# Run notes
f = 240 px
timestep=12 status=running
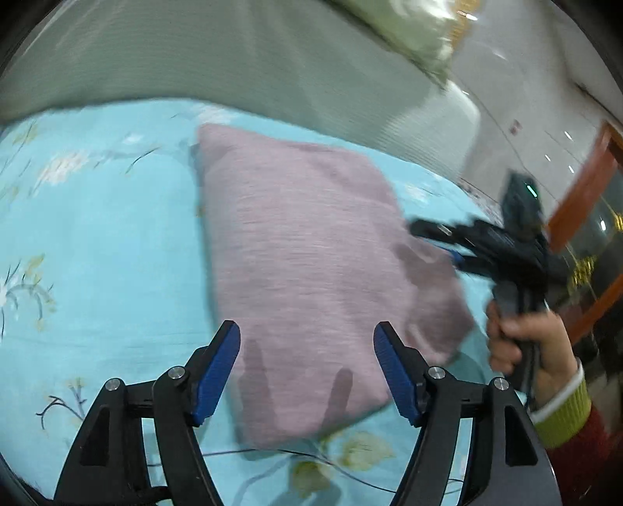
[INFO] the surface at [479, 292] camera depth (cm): 32.1
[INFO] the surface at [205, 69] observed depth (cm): 27.1
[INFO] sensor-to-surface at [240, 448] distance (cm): 11.9
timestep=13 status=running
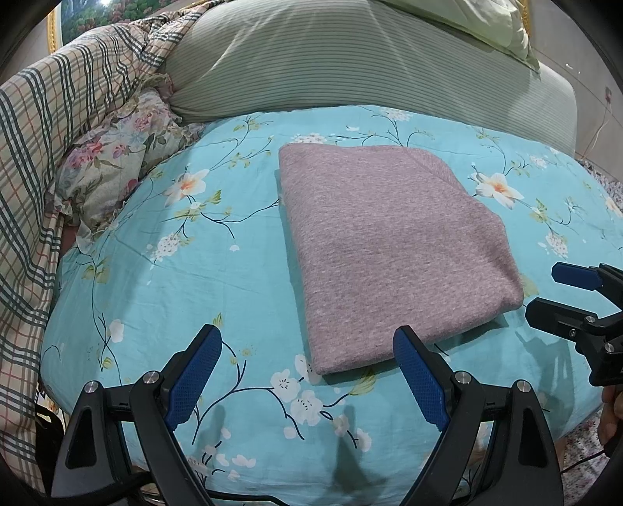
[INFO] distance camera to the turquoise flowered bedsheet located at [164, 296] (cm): 25.0
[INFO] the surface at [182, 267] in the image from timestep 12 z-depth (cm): 18.0
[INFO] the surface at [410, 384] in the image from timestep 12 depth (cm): 6.4
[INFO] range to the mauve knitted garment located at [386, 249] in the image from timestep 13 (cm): 21.0
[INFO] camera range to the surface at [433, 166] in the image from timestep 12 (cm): 61.8
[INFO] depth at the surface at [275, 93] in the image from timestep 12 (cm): 34.9
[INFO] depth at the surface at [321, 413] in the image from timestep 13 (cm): 15.9
